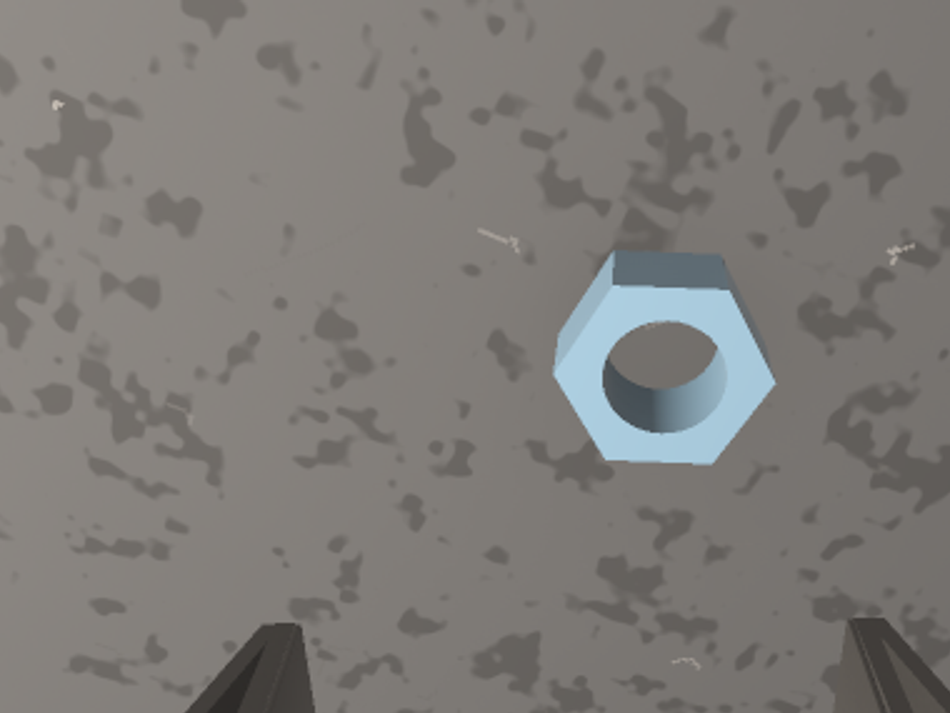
how far forward must the claw go to be level with the spot at (583,106) -> The spot at (583,106): 7.6 centimetres.
Should the TCP slide left or right to align with the nut? -> Right, that's it.
Fingertips to the spot at (903,366), what's the distance? -> The gap is 9.5 centimetres.
How much farther forward along the approach axis is the nut than the fingertips? -> I'd say 6.6 centimetres.
The gripper needs to line up with the spot at (583,106); what side-to-side move does that take? -> Roughly 0.2 centimetres to the right.
